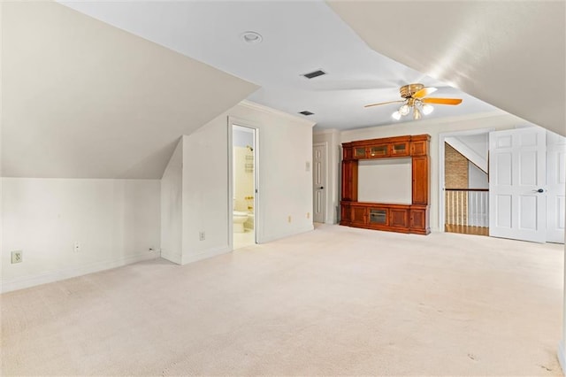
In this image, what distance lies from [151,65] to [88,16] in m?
0.59

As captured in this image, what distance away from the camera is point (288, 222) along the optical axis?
5461 mm

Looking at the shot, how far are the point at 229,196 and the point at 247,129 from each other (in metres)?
1.24

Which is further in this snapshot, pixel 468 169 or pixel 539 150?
pixel 468 169

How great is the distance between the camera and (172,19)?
2.08 metres

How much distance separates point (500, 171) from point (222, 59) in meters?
5.22

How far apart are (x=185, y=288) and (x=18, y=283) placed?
5.56ft

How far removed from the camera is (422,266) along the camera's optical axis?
3463mm

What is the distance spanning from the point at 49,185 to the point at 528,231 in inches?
276

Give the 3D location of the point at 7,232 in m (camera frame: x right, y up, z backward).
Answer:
(-2.76, -0.44, -2.80)

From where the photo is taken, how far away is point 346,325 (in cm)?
208

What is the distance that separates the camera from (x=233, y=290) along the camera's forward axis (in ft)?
8.95

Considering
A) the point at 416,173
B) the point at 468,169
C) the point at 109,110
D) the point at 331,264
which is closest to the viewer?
the point at 109,110

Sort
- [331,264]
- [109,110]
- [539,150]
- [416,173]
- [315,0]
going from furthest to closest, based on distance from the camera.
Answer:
[416,173]
[539,150]
[331,264]
[109,110]
[315,0]

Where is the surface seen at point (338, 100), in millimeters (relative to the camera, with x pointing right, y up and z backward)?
(856, 1363, -4332)

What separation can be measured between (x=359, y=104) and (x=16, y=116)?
422 cm

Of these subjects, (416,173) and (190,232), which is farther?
(416,173)

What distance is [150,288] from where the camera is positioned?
9.21 ft

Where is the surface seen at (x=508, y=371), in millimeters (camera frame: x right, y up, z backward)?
(1267, -1024, -1568)

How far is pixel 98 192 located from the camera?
3.44 m

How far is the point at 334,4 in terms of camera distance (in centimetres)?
148

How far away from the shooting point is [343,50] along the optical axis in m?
2.62

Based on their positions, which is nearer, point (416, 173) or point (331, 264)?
point (331, 264)
